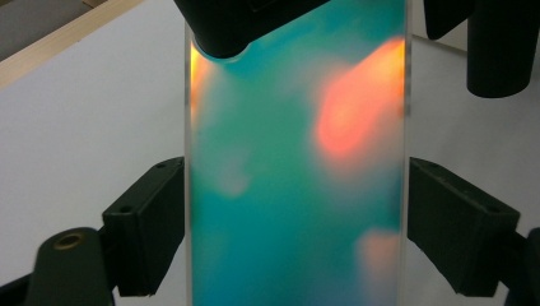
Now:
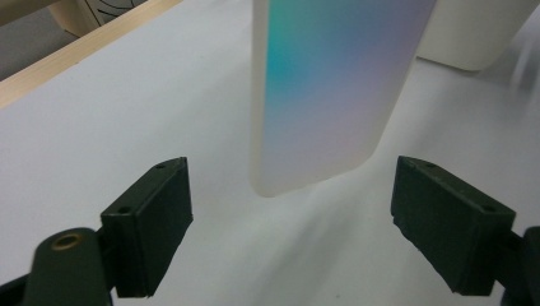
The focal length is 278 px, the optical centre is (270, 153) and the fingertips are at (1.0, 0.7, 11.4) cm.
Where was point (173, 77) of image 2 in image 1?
[173, 58]
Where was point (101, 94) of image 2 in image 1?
[100, 75]
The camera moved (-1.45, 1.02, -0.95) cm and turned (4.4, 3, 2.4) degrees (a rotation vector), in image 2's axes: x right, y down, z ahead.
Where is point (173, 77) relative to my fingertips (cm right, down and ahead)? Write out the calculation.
In image 1: (173, 58)
Lens distortion: small
Without the rotation = (173, 58) rotated by (-4.4, -3, -2.4) degrees = (155, 84)
Shift in x = 155 - 173 = -18 px
Pixels from centre = 155 - 270 = -115 px
Depth = (focal length × move right - pixels from centre × move ahead) / shift = (278 × (-1.45) - (-115) × (-0.95)) / (-18) = (-403.1 - 109.25) / (-18) = -512.35 / (-18) = 28.5 cm
Right of the camera = (x - centre x) × depth / focal length = (173 - 270) × 28.5 / 278 = -9.9 cm
Down from the camera = (y - centre y) × depth / focal length = (77 - 153) × 28.5 / 278 = -7.8 cm
From the fingertips = (right, down, depth) - fingertips = (-9.9, -7.8, 28.5) - (1.0, 0.7, 11.4) = (-10.9, -8.5, 17.1) cm
Would the fingertips close on that exact spot? no
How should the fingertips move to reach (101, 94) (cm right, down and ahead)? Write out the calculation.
In image 1: (100, 75)
Lens distortion: small
Without the rotation = (100, 75) rotated by (-4.4, -3, -2.4) degrees = (80, 103)
Shift in x = 80 - 101 = -21 px
Pixels from centre = 80 - 270 = -190 px
Depth = (focal length × move right - pixels from centre × move ahead) / shift = (278 × (-1.45) - (-190) × (-0.95)) / (-21) = (-403.1 - 180.5) / (-21) = -583.6 / (-21) = 27.8 cm
Right of the camera ≈ -17.1 cm
Down from the camera ≈ -5.9 cm
From the fingertips = (right, down, depth) - fingertips = (-17.1, -5.9, 27.8) - (1.0, 0.7, 11.4) = (-18.1, -6.6, 16.4) cm
Would the fingertips close on that exact spot? no
